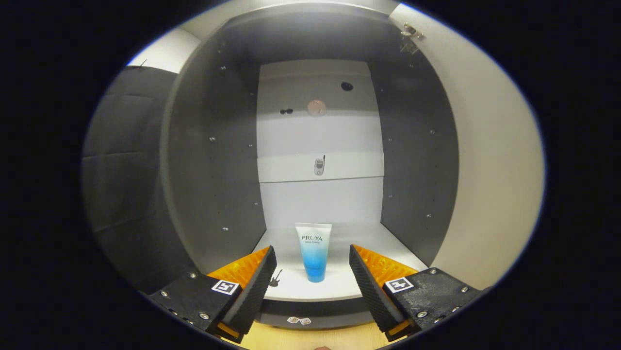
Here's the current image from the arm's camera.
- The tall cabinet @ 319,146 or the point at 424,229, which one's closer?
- The point at 424,229.
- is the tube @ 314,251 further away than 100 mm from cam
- Yes.
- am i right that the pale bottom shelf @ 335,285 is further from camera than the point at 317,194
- No.
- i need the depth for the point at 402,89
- 243 mm.
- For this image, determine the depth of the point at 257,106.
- 388 mm.
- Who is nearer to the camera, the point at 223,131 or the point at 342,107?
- The point at 223,131.
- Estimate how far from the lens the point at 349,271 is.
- 239 mm.
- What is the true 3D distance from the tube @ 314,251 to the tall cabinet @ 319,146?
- 298 mm.
